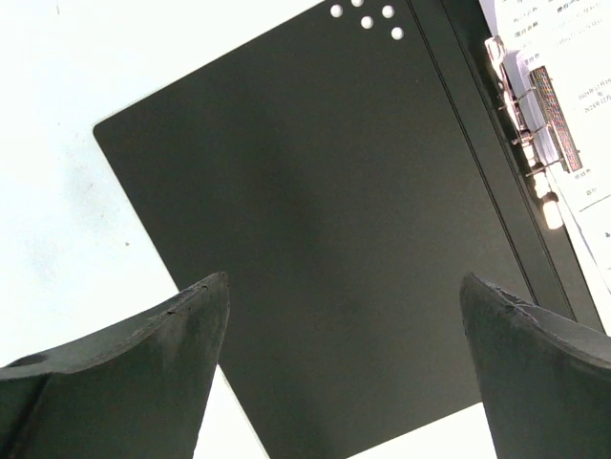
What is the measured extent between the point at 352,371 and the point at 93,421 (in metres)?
0.26

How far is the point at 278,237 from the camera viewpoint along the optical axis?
30.1 centimetres

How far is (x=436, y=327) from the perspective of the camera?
295 mm

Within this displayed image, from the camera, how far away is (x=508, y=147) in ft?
0.88

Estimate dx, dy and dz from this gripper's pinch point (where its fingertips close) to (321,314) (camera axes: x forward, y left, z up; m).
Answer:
(0.157, 0.001, -0.043)

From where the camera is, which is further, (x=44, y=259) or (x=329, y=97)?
(x=44, y=259)

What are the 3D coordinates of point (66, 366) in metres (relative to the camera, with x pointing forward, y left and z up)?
(0.074, 0.040, -0.023)

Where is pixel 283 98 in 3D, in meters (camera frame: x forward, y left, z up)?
(0.284, 0.015, 0.089)

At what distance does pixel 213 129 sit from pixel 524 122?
0.21 m

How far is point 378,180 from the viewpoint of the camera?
0.28 m

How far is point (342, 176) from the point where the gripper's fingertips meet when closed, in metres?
0.15

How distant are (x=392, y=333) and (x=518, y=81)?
195mm

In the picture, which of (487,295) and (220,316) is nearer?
(487,295)

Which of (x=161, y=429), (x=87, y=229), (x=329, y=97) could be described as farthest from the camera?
(x=87, y=229)

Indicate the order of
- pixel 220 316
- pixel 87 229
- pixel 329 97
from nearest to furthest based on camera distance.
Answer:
pixel 220 316
pixel 329 97
pixel 87 229

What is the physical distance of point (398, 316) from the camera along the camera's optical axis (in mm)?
297

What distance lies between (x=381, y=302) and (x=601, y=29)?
0.765 ft

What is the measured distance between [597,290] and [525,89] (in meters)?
0.15

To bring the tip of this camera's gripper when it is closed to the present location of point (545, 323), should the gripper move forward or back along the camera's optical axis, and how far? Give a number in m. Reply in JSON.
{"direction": "back", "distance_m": 0.059}

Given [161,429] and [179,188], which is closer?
[161,429]

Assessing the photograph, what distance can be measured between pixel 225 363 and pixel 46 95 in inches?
9.16

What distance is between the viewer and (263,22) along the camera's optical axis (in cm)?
27.7

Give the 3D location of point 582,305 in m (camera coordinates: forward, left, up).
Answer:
(0.276, -0.200, -0.055)

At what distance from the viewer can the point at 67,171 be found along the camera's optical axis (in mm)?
316

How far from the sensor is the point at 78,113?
307mm

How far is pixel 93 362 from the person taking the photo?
0.08m

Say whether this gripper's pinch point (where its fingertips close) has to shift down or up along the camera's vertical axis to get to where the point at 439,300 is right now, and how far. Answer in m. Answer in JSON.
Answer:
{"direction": "down", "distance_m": 0.033}
